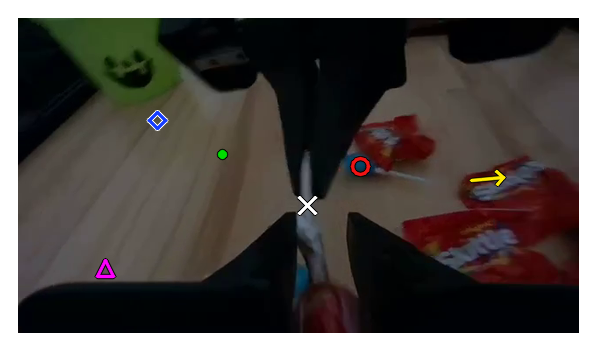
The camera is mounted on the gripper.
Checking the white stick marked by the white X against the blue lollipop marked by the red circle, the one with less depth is the white stick.
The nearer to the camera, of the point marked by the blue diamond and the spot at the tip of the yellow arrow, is the spot at the tip of the yellow arrow.
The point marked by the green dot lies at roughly 299 mm from the camera.
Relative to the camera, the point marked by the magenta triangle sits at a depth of 219 mm.
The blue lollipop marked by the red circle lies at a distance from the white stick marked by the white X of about 150 mm.
